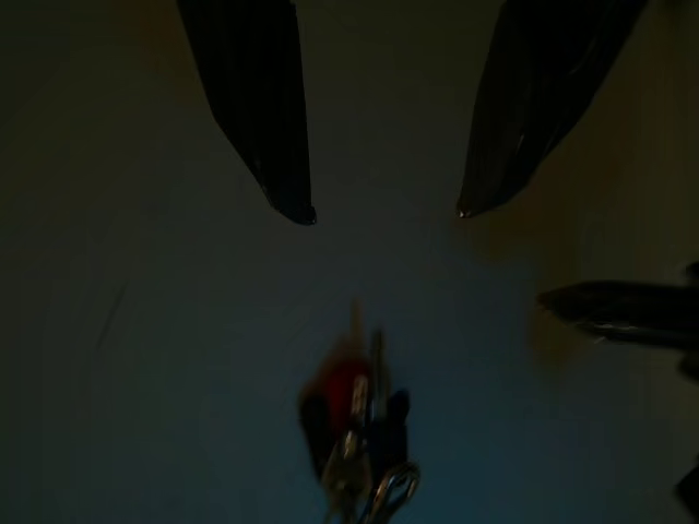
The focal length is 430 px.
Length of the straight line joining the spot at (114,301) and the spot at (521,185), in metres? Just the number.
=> 0.144
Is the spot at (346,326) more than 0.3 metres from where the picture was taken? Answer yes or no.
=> no
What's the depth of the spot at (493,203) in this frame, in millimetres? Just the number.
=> 93
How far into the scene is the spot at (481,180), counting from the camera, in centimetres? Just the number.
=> 9.5
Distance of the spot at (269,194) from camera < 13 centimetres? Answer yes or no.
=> yes
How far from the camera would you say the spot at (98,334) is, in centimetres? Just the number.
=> 15.5
